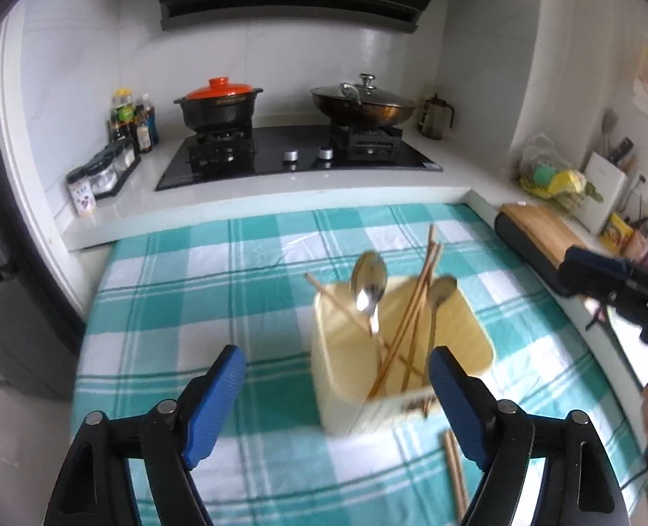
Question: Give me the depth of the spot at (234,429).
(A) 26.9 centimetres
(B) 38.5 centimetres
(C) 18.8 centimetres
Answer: A

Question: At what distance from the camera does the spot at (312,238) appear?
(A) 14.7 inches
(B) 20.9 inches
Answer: B

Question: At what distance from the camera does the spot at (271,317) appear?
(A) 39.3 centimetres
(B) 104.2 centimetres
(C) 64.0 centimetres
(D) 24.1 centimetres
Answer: A

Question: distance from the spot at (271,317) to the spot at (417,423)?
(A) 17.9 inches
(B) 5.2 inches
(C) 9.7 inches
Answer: C

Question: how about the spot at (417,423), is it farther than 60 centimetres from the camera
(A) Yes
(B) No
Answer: B

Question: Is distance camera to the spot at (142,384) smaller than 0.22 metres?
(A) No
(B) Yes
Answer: A

